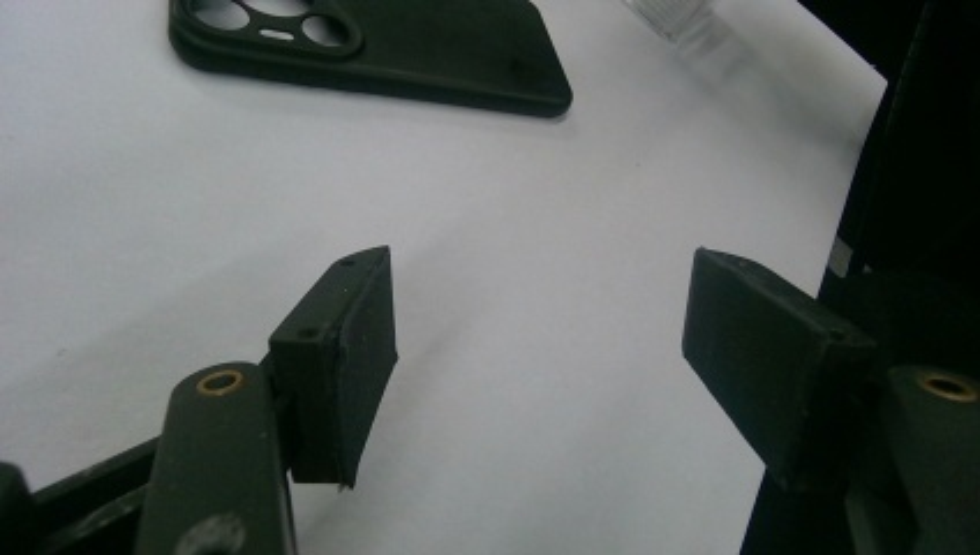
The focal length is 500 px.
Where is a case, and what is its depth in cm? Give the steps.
Position in the image: (382, 54)
Endpoints: (183, 58), (558, 58)
Size in the image = 558 - 183 = 375 px
Physical size ~ 16.1 cm
Depth = focal length * physical size / size in the image = 500 * 16.1 / 375 = 21.5 cm
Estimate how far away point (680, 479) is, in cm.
17.6
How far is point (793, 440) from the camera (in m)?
0.07
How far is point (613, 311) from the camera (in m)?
0.20
